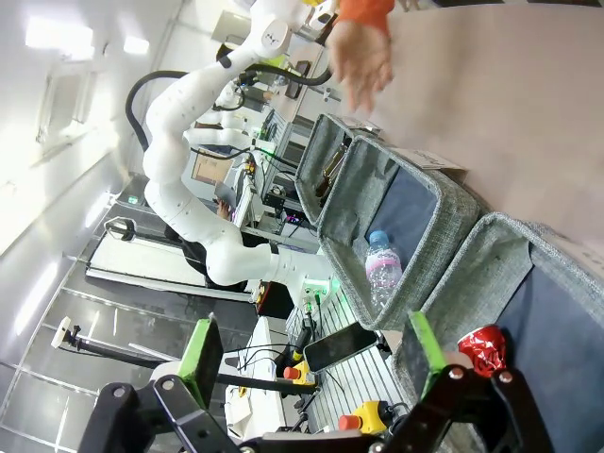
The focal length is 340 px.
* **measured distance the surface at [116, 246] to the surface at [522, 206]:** 4.13 m
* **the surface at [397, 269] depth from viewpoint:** 0.54 m
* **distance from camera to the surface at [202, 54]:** 4.91 m
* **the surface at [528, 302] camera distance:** 0.31 m
